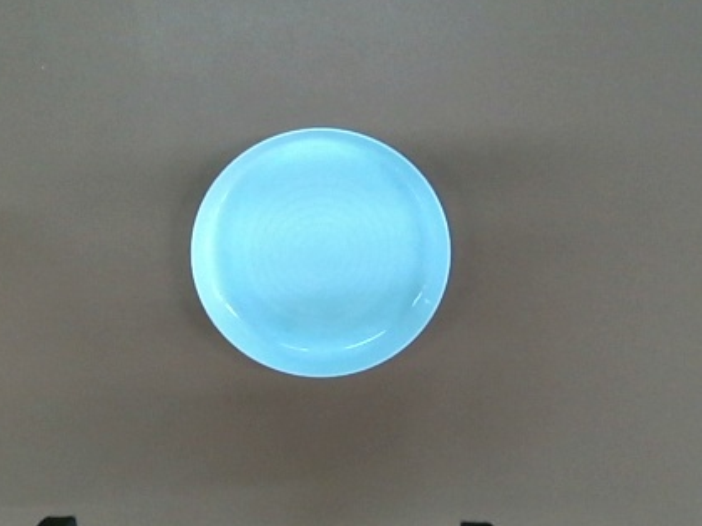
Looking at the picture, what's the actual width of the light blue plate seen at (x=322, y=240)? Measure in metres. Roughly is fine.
around 0.18 metres
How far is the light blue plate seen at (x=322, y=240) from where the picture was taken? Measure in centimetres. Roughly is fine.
around 47 centimetres
